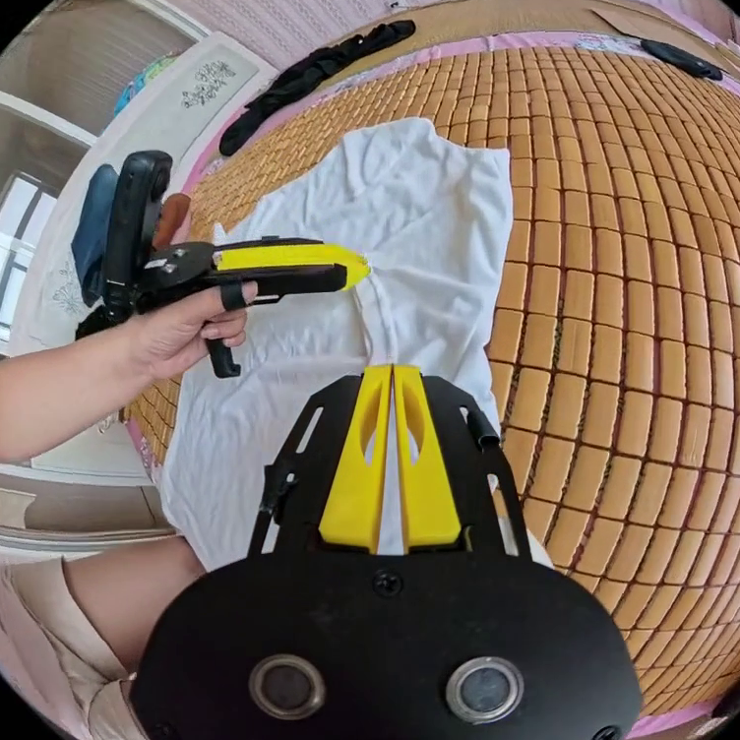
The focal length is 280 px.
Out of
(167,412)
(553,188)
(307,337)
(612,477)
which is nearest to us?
(612,477)

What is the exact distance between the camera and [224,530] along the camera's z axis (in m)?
0.296

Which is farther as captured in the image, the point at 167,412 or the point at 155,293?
the point at 167,412

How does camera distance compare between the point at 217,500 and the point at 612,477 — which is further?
the point at 217,500

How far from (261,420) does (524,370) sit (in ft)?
0.821

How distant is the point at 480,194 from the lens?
196 mm

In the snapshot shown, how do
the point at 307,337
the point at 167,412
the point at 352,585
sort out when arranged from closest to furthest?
the point at 352,585 → the point at 307,337 → the point at 167,412

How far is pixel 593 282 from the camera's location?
146mm

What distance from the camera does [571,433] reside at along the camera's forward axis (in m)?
0.140

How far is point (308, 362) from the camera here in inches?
10.24

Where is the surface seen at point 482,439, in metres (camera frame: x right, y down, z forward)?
(0.034, 0.021, 0.078)

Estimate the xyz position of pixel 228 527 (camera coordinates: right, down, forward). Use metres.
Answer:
(-0.179, 0.197, 0.290)

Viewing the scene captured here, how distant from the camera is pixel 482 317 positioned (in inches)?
7.05

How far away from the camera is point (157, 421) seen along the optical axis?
0.471 meters

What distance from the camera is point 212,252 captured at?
16.8 centimetres

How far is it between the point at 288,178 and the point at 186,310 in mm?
371

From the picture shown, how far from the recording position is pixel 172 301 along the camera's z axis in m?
0.154

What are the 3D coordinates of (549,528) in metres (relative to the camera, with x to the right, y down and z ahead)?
(0.111, 0.101, 0.134)

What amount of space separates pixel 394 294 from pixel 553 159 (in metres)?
0.201

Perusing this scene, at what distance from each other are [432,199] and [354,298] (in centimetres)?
12.3

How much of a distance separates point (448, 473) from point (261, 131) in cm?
93.9

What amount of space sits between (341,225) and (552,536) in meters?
0.340
